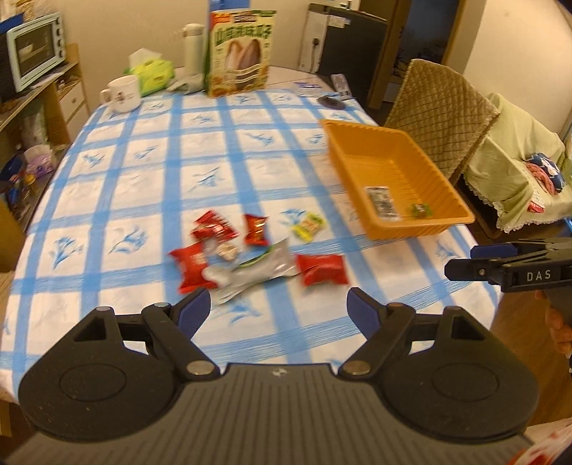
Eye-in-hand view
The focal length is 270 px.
What distance is pixel (377, 280) from the camera at?

33.7 cm.

How much distance separates the camera from pixel (174, 166)?

Maybe 44.0 cm.

Please tell me the depth of pixel (264, 311) as seen from the camera.

I'd say 29.2 cm.

What's the camera's distance to pixel (398, 249)?

That's 38.0 cm.

How far is it from pixel (174, 166) over to pixel (178, 249)?

Looks like 19.8 cm.

What is the distance between the camera and pixel (430, 20)?

The camera is 255.9 cm from pixel (430, 20).

Can you tell me whether pixel (178, 249) or pixel (242, 102) is closer to the camera?

Pretty sure it's pixel (178, 249).

